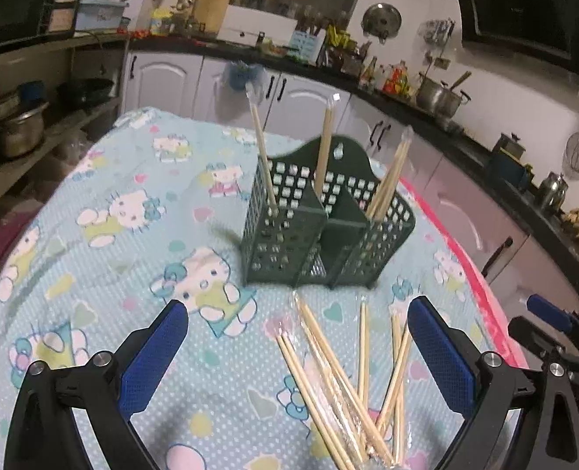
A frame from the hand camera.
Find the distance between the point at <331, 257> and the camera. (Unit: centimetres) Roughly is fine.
30 centimetres
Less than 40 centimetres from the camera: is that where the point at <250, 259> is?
yes
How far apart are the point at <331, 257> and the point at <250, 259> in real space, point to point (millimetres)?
92 millimetres
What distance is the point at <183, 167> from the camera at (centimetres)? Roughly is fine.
44 centimetres
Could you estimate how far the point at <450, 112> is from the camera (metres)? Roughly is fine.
1.03 metres
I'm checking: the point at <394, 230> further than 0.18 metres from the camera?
yes
